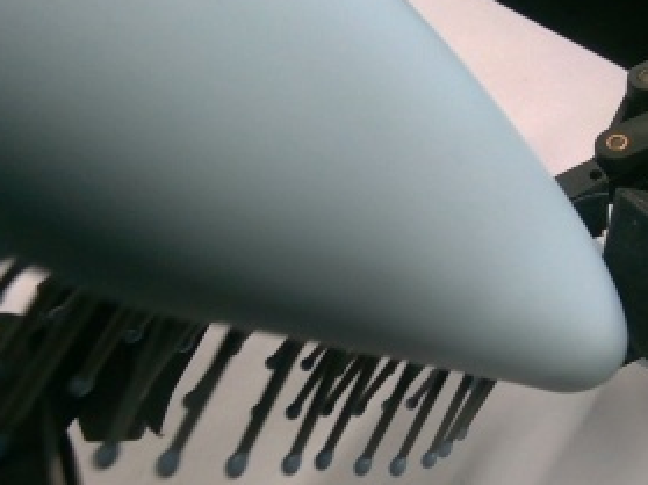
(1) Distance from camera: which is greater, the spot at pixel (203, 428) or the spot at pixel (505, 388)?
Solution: spot at pixel (505, 388)
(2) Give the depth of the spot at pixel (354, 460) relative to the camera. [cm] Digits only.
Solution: 15.8
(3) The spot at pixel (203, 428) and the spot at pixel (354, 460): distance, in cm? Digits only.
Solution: 4.8
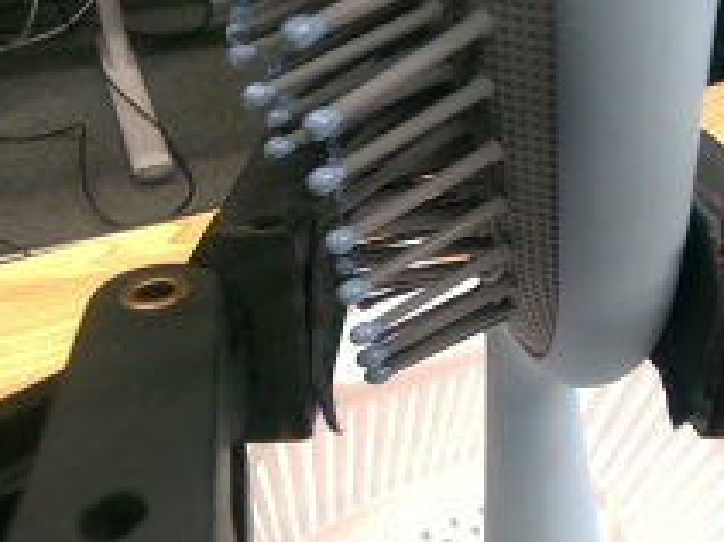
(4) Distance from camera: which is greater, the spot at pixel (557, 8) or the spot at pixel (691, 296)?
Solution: spot at pixel (691, 296)
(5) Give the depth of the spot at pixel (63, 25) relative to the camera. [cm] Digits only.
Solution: 161.7
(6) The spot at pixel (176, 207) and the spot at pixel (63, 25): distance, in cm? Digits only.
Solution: 57.1
